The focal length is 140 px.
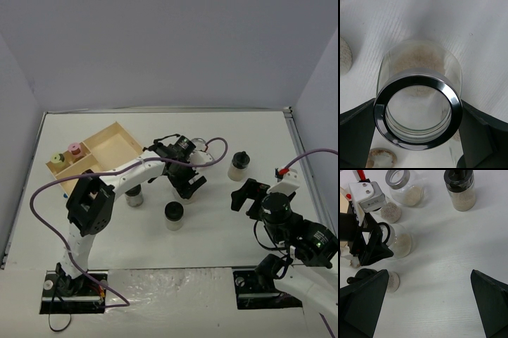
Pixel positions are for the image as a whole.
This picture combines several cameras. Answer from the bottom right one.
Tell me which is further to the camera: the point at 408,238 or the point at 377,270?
the point at 377,270

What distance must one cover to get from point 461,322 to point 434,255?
7.08 inches

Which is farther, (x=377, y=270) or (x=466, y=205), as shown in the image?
(x=377, y=270)

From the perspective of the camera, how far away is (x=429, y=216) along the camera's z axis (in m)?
0.41

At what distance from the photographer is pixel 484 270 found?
0.33 m

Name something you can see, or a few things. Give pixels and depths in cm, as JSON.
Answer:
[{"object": "black-capped jar", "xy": [460, 189], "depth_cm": 29.2}]

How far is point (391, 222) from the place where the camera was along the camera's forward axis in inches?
17.94

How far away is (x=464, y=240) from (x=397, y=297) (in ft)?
0.82

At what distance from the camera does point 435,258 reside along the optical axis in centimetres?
38.1

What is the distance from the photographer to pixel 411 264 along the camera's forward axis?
1.330 ft

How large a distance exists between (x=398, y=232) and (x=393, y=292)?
6.98 inches

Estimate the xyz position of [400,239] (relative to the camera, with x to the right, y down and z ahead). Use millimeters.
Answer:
(-65, -39, 379)

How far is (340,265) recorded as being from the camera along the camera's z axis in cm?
42.3

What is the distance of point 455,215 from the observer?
0.38 m

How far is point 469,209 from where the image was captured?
37.1 cm

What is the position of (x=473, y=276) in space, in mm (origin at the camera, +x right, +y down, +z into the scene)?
(51, 23, 140)

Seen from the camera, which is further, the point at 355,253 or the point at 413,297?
the point at 413,297

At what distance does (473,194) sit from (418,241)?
19.3cm
